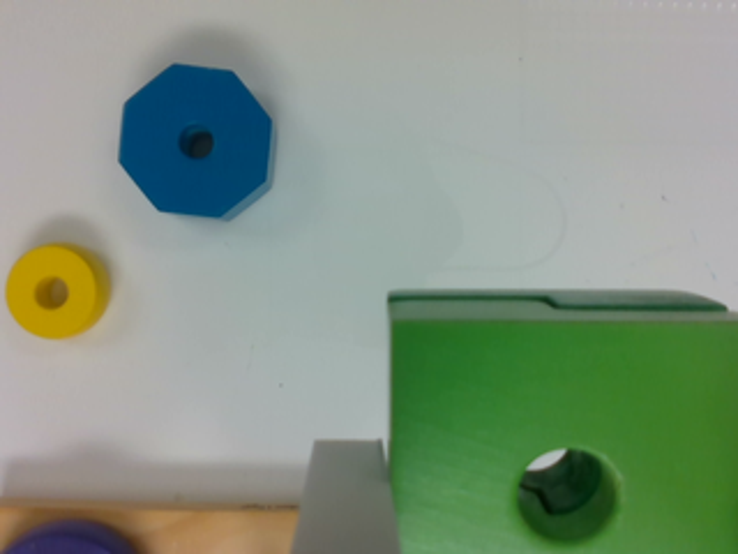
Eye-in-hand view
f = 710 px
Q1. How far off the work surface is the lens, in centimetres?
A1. 36.8 centimetres

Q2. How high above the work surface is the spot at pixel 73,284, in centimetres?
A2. 1.6 centimetres

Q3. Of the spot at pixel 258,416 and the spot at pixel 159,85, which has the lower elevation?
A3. The spot at pixel 258,416

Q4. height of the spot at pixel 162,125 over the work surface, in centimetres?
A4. 2.6 centimetres

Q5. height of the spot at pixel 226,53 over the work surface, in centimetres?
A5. 0.0 centimetres

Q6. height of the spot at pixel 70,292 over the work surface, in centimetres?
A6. 1.7 centimetres

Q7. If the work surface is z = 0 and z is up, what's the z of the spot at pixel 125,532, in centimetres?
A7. 1.9 centimetres

